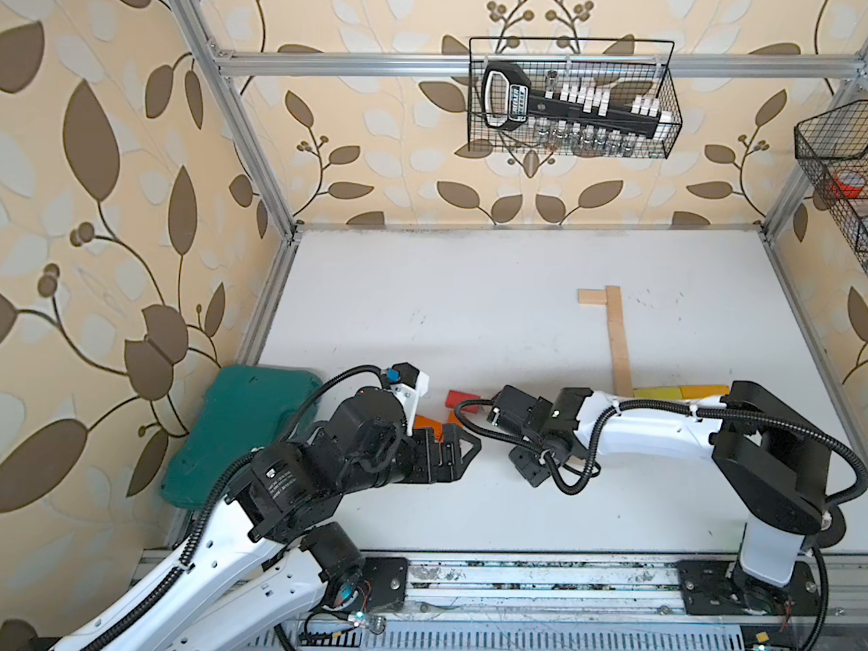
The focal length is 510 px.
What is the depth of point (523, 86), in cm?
84.6
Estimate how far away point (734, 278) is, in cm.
112.2
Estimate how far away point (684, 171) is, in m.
1.136
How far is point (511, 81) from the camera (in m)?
0.844
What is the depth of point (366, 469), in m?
0.556
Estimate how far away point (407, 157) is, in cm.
110.8
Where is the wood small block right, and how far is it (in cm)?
(587, 297), 109.2 cm
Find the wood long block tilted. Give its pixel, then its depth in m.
(615, 315), 1.063 m
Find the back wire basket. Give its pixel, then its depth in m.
(652, 78), 0.938 m
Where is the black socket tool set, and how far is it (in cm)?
(509, 100), 87.3 cm
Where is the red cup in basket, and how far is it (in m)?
(848, 183), 0.819 m
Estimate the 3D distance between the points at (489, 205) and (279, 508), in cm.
86.3
